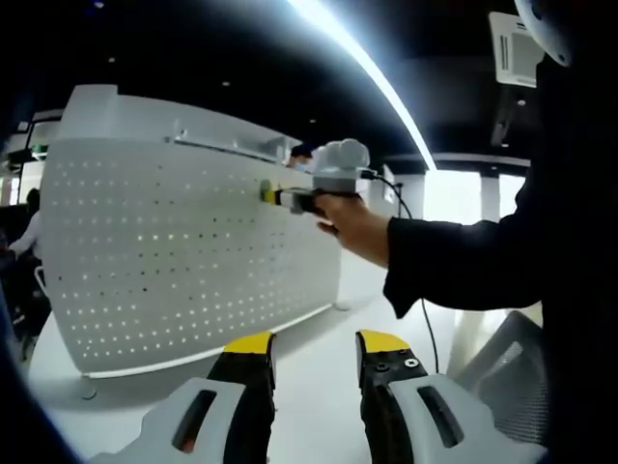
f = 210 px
the camera and the spot at (207, 130) less than 1m apart? Yes or no?
No.
Can you tell how far the spot at (411, 83) is from the camera? Answer in metres. Leave out the unit.
1.91
which of the spot at (483, 193) and the spot at (329, 412) does the camera see from farther away
spot at (483, 193)
Give me the range from the camera to the spot at (465, 178). Answer in metres. Leave out the unit.
3.91
